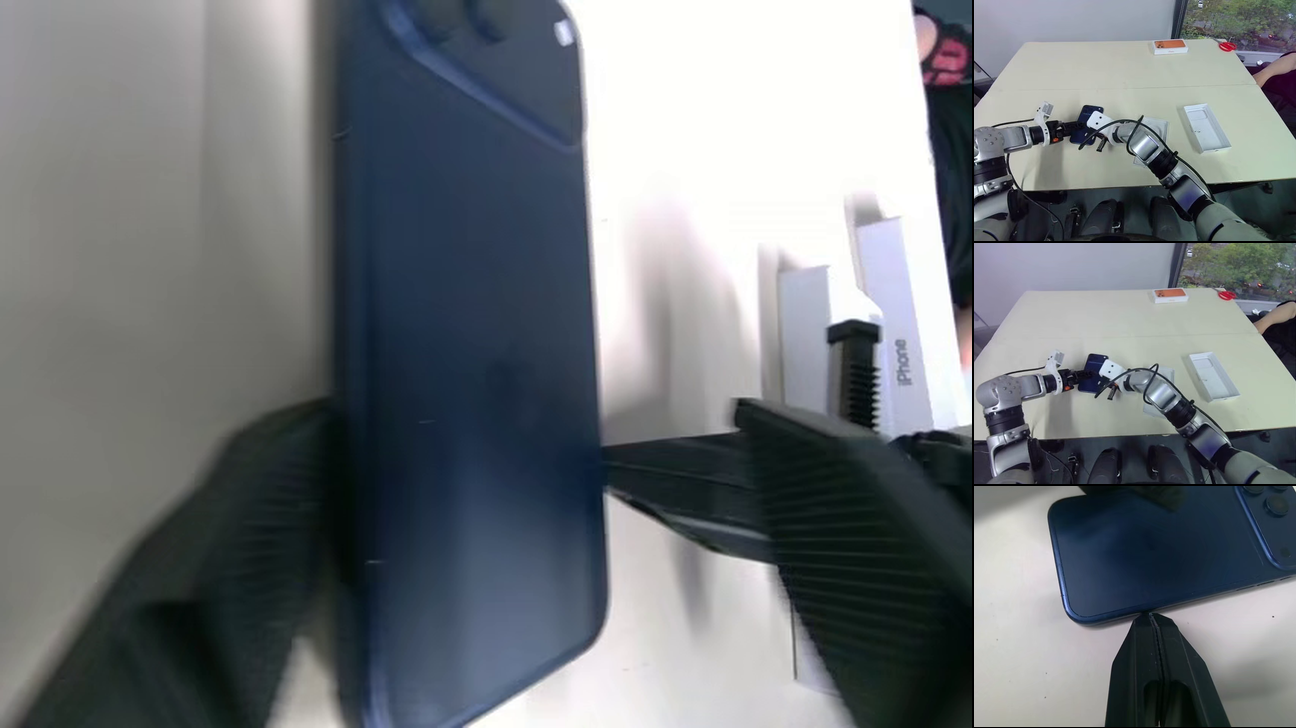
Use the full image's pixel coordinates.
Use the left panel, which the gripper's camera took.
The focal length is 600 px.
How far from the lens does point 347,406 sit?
0.089 m

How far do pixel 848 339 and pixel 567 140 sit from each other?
4.03 inches

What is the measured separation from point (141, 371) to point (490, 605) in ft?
0.222

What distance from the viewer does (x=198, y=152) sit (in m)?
0.086

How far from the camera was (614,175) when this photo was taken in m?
0.167

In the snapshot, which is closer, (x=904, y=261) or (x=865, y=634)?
(x=865, y=634)

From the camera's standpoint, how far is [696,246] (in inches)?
7.96

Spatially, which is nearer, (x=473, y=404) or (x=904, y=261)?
(x=473, y=404)

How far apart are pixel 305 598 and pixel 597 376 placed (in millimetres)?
85

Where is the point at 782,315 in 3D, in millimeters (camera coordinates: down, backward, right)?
(-22, -247, 123)

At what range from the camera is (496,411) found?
0.360 feet

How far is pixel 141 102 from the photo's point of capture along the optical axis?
0.081 m

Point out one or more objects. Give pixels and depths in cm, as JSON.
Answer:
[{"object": "phone", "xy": [464, 378], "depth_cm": 10.3}]

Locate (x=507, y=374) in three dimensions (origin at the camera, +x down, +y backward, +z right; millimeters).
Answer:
(1, -113, 4)

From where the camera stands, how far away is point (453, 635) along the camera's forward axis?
0.097 m

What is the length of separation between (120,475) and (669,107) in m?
0.187

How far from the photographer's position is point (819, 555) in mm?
76
